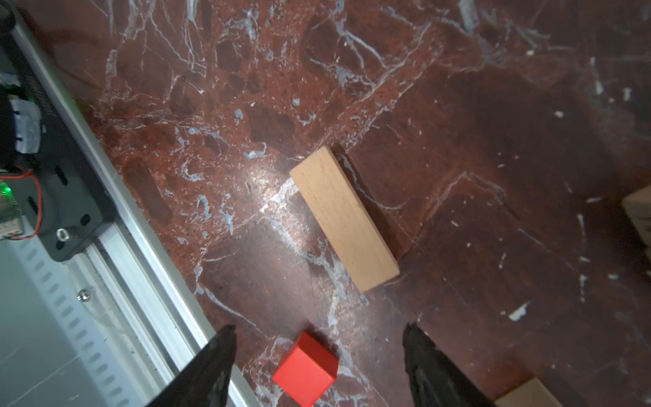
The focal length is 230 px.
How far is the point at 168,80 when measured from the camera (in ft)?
0.50

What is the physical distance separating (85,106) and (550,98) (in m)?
0.29

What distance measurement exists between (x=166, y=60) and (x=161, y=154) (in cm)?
5.8

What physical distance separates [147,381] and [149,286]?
0.08 metres

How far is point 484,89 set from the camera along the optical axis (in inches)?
4.54

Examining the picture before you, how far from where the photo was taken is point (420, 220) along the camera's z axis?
13.0cm

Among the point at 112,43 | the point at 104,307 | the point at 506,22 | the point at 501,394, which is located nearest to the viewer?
the point at 506,22

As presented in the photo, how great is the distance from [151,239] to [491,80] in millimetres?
235

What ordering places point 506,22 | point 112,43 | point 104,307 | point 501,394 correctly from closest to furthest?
point 506,22
point 501,394
point 112,43
point 104,307

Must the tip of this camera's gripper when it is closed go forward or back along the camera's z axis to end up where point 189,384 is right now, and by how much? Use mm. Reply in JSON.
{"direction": "back", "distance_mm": 30}

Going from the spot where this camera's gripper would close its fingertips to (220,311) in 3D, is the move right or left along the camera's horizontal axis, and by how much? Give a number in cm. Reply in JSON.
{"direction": "left", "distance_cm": 7.0}

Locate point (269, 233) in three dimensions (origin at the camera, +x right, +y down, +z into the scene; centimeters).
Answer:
(-3.2, 1.7, 15.1)

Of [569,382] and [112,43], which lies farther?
[112,43]

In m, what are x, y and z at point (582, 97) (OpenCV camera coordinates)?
(0.125, -0.048, 0.108)

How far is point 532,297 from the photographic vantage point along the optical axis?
0.12 m

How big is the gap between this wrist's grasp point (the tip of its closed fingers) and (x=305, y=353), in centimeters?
5.9

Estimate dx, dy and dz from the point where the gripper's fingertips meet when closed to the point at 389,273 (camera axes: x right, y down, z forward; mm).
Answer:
(40, -16, 29)

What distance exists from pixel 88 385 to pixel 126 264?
121 millimetres

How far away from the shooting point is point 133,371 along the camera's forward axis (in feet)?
0.62

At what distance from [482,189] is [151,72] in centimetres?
21.6

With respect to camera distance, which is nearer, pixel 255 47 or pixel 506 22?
pixel 506 22

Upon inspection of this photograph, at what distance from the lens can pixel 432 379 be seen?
0.237 feet

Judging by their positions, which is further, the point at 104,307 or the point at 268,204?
the point at 104,307

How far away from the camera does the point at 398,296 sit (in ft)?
0.46

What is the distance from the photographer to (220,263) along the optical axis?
0.532 feet

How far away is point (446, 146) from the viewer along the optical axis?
0.402 feet

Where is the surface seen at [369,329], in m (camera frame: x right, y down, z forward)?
(0.033, 0.074, 0.145)
